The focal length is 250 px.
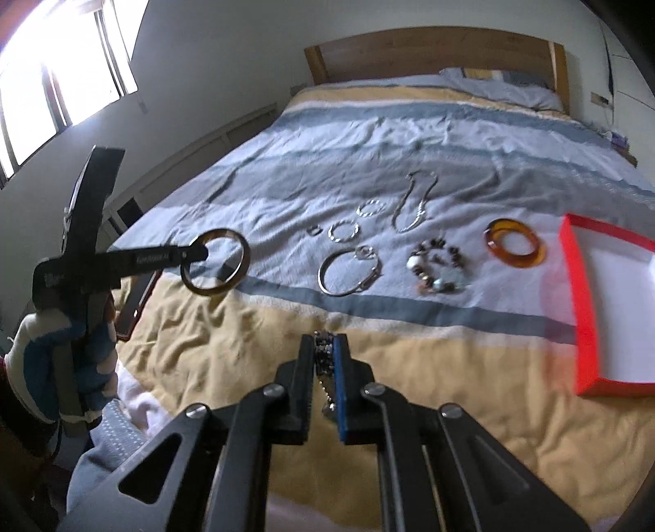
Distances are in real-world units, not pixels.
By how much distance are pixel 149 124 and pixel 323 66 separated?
126.3 cm

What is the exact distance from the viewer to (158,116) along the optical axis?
99.7 cm

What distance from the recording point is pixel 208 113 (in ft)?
4.236

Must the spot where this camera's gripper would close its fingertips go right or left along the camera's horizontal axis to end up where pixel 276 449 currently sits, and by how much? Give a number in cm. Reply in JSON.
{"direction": "left", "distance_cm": 3.6}

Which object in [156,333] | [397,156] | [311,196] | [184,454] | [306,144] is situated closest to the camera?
[184,454]

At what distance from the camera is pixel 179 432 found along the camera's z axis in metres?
0.052

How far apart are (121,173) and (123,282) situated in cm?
100.2

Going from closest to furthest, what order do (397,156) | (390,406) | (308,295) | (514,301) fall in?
(390,406)
(514,301)
(308,295)
(397,156)

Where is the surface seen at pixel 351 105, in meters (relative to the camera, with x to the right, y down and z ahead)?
(0.135, -0.853, 1.047)

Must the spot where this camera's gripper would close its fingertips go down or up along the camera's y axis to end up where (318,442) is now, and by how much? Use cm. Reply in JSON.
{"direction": "down", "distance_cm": 8.0}

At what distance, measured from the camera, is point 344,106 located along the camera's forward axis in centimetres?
105.7

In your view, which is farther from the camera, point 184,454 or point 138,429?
point 138,429

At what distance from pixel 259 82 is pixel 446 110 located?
1.589 meters

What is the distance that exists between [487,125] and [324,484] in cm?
89.8

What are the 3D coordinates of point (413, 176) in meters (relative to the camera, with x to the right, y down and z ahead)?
(0.152, -0.167, 0.385)

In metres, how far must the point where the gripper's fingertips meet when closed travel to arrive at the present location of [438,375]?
0.100

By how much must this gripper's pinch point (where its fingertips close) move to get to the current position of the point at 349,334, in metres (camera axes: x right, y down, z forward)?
(0.021, 0.016, 0.087)

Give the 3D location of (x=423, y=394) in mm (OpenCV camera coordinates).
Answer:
(73, 87, 158)

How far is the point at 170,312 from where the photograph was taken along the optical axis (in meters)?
0.300

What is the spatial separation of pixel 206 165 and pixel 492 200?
1628mm

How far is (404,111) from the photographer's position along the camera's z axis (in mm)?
797

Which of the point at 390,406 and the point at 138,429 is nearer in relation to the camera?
the point at 390,406

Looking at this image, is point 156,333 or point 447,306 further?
point 156,333

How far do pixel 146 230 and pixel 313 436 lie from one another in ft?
2.247

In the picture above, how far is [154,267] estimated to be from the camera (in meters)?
0.148

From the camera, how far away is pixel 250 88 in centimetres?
149.9

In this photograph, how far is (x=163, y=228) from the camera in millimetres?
521
